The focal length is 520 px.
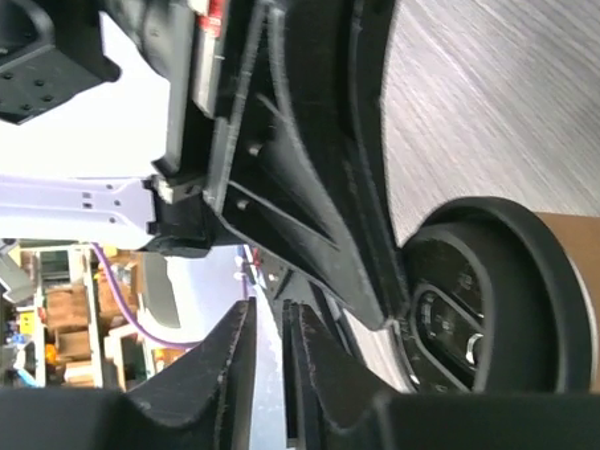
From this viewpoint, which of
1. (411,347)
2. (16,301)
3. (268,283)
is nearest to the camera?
(411,347)

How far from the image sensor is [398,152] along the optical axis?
37.5cm

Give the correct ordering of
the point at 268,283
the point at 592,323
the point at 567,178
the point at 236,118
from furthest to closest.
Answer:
the point at 268,283 → the point at 567,178 → the point at 236,118 → the point at 592,323

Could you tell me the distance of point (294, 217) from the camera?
0.191 m

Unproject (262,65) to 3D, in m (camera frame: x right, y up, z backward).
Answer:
(-0.011, 0.048, -0.159)

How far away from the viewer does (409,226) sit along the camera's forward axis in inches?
14.38

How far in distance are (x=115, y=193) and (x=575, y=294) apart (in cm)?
43.6

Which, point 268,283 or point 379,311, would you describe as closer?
point 379,311

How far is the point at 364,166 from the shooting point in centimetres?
17.8

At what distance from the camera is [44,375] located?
3345 mm

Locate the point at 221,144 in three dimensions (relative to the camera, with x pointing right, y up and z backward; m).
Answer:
(-0.028, 0.028, -0.186)

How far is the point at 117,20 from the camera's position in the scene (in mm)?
208

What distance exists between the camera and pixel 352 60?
0.166 m

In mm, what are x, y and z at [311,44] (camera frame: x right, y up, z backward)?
(3, 52, -153)

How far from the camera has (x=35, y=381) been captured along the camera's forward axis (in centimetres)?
330.7

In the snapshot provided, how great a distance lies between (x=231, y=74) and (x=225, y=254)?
2.026ft

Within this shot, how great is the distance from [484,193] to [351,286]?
14.5cm

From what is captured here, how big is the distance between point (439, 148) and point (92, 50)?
0.211 m

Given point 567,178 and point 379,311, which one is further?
point 567,178

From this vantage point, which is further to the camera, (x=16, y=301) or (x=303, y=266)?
(x=16, y=301)

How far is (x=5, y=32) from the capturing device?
8.34 inches

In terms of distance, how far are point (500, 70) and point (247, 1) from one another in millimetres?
187

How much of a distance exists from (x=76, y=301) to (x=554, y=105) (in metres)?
3.892
